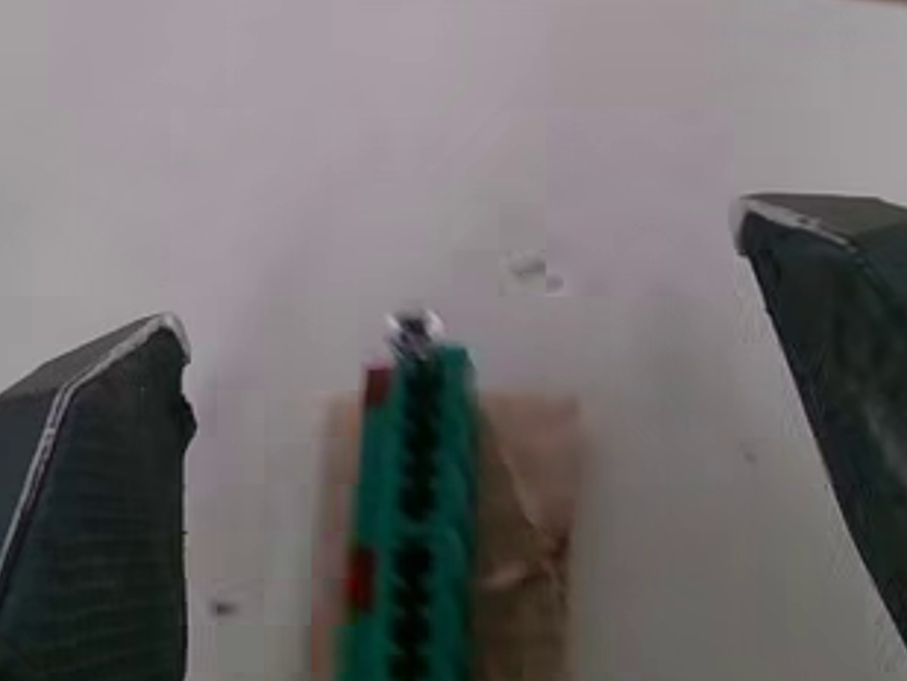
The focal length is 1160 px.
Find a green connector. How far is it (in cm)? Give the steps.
Location: (412, 512)
Edge pixels: (350, 568), (471, 572)
Apparent span = √((471 - 350)² + (572 - 568)²) = 121 px
Real span ≈ 1.0 cm
Depth = focal length · real span / apparent span = 1160 · 1.0 / 121 = 9.6 cm
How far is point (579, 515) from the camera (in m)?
0.110
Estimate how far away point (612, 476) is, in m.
0.112
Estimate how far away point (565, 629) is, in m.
0.104
